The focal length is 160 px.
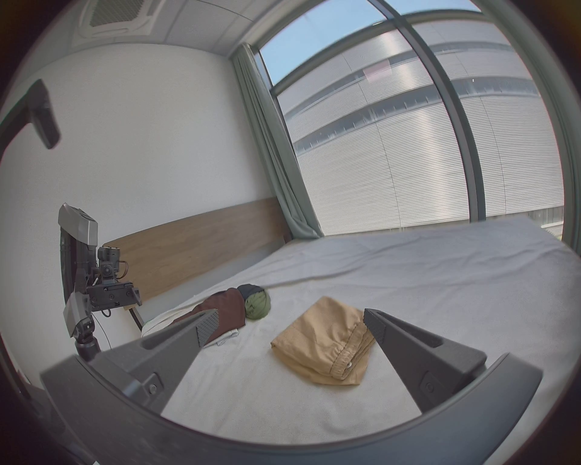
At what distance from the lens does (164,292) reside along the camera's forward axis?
747mm

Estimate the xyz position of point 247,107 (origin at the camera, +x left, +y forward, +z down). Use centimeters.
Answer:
(46.4, 138.9, -136.3)

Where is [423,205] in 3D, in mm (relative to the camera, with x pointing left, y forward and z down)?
(-978, 923, -198)

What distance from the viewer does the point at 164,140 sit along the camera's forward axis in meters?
0.857

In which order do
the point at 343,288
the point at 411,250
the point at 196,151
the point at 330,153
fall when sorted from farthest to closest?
1. the point at 330,153
2. the point at 196,151
3. the point at 411,250
4. the point at 343,288

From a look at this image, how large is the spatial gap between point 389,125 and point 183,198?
158.4 cm

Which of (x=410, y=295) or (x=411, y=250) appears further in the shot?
(x=411, y=250)

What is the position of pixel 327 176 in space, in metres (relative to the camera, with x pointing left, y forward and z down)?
(-0.326, 1.300, -0.485)

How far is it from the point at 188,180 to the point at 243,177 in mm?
483

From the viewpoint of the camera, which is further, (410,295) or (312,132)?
(312,132)

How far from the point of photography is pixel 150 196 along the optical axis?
0.784 meters

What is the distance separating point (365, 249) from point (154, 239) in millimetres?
1266

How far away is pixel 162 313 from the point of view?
2.373ft

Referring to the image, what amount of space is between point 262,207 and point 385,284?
1175mm

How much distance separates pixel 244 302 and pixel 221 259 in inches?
21.89

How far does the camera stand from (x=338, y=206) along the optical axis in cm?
131.3

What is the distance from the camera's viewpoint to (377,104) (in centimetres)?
89.0

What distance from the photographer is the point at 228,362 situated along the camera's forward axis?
356 millimetres

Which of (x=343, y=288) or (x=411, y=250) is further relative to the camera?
(x=411, y=250)

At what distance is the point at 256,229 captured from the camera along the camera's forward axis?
1339 mm

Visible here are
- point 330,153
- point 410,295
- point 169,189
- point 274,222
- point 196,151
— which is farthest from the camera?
point 274,222

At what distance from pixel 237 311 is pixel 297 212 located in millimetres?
1054

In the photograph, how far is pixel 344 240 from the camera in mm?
1147
